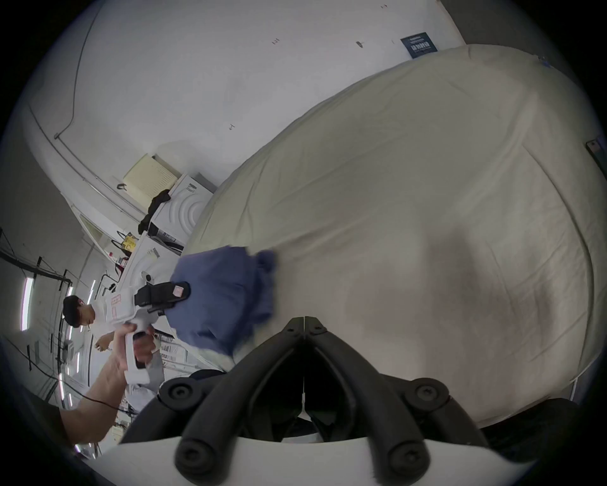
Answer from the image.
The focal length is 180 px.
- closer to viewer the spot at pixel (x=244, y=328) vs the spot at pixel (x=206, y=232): the spot at pixel (x=244, y=328)
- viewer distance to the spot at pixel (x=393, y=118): 0.267 m
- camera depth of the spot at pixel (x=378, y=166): 0.233 m
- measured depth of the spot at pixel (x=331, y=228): 0.237 m
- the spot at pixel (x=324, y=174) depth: 0.318 m
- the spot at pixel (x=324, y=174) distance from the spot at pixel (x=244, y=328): 0.297 m
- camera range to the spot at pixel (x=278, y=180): 0.455 m
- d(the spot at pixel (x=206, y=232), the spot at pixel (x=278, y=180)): 0.498 m
